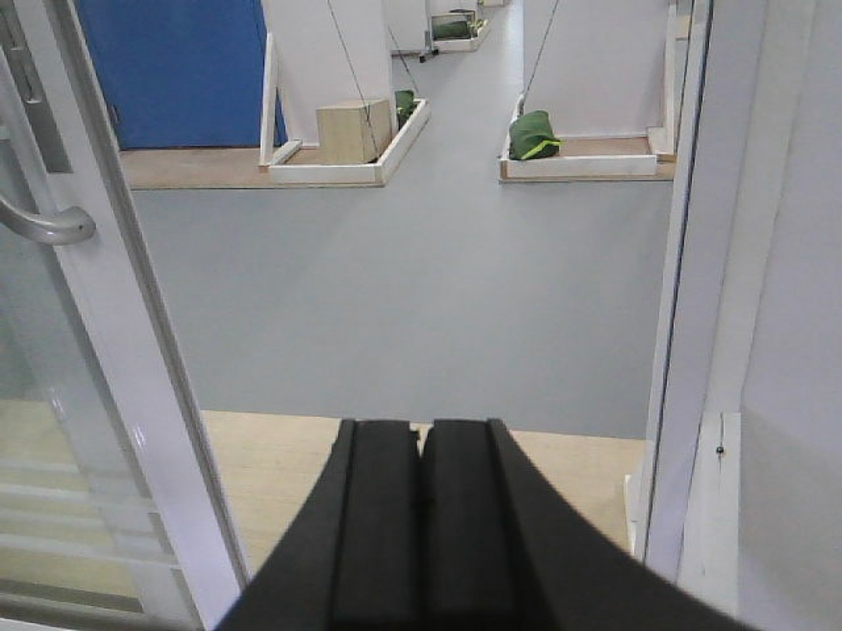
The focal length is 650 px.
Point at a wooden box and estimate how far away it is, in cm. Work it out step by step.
Pixel: (346, 143)
Endpoints: (354, 100), (354, 163)
Size in the image = 163 - 100 = 63 px
Real size ≈ 26.7 cm
Distance from the camera = focal length × real size / size in the image = 650 × 26.7 / 63 = 275.5 cm
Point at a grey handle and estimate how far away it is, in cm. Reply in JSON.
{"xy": [71, 226], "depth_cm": 58.4}
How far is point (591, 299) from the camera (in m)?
1.855
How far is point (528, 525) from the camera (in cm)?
8.2
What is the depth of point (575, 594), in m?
0.069
